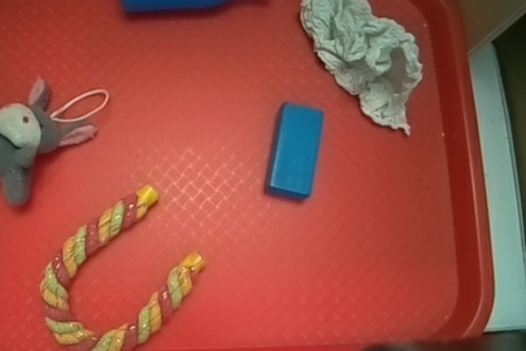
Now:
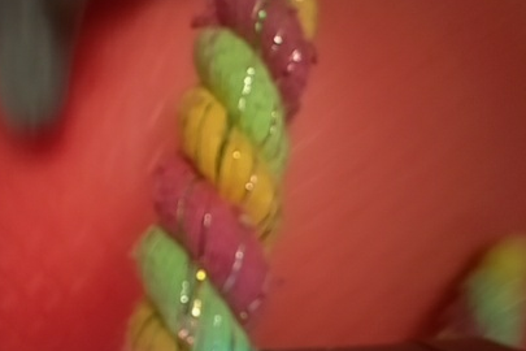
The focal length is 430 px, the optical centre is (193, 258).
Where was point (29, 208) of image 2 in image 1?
[19, 232]
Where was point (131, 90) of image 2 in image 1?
[55, 185]
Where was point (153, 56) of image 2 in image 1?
[63, 171]
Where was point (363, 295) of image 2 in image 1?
[151, 259]
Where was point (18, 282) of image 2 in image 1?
[15, 260]
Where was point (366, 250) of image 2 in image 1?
[152, 240]
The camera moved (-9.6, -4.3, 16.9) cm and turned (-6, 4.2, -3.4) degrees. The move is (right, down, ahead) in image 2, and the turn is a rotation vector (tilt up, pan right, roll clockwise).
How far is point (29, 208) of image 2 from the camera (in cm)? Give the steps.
Same point in image 1: (19, 232)
Lens distortion: small
Without the rotation = (19, 232) rotated by (6, -4.2, 3.4) degrees = (-18, 173)
Shift in x = -18 - 29 = -47 px
Pixels from centre = -18 - 193 = -211 px
Depth = (focal length × move right - pixels from centre × move ahead) / shift = (430 × (-9.6) - (-211) × 16.9) / (-47) = (-4128 - (-3565.9)) / (-47) = -562.1 / (-47) = 12.0 cm
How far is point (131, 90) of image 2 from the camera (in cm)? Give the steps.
Same point in image 1: (55, 185)
Lens distortion: small
Without the rotation = (55, 185) rotated by (6, -4.2, 3.4) degrees = (22, 125)
Shift in x = 22 - 131 = -109 px
Pixels from centre = 22 - 193 = -171 px
Depth = (focal length × move right - pixels from centre × move ahead) / shift = (430 × (-9.6) - (-171) × 16.9) / (-109) = (-4128 - (-2889.9)) / (-109) = -1238.1 / (-109) = 11.4 cm
